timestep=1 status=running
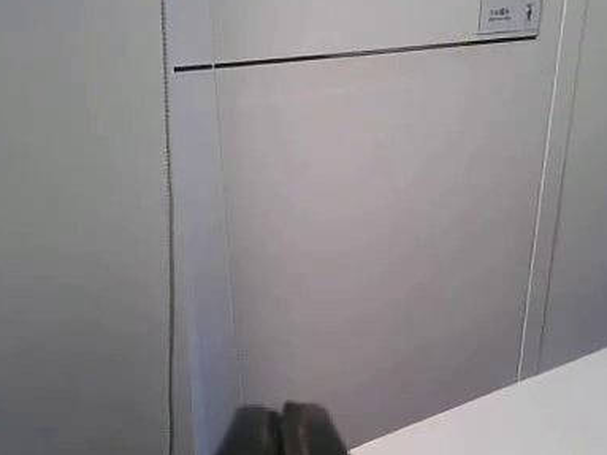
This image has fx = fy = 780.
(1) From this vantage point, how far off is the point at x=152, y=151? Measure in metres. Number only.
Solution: 0.976
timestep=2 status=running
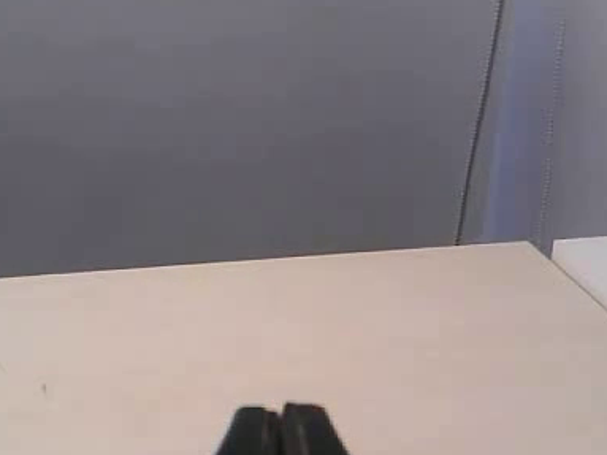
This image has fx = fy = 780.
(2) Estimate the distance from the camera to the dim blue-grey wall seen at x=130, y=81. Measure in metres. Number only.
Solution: 0.905
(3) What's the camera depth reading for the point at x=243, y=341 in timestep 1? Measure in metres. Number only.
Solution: 1.178
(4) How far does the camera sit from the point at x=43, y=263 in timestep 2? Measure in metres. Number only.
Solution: 0.978
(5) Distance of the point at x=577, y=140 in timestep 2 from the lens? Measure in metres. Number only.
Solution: 1.075
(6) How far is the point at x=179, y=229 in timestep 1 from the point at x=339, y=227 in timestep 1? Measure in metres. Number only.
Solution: 0.295
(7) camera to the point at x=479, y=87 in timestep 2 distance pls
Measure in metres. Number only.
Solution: 1.022
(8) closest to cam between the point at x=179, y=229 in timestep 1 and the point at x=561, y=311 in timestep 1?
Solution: point at x=179, y=229 in timestep 1
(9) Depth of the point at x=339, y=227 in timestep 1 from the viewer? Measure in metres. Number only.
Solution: 1.229
